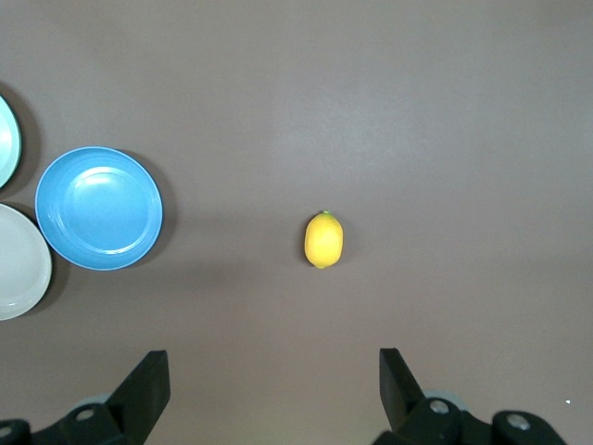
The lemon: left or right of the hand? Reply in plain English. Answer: Should be right.
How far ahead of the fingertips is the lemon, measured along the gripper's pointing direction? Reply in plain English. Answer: Close to 39.7 cm.
